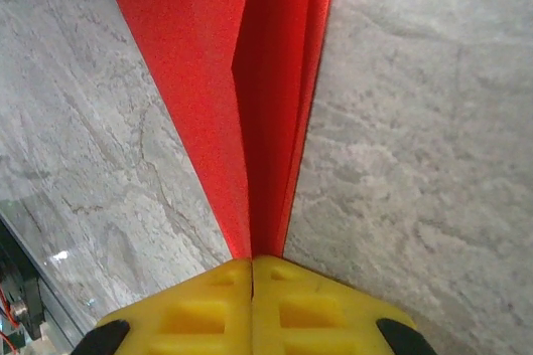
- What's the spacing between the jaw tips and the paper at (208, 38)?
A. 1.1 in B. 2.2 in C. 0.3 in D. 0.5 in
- B. 2.2 in
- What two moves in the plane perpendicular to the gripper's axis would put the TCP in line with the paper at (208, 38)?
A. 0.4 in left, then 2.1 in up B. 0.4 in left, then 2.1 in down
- A. 0.4 in left, then 2.1 in up
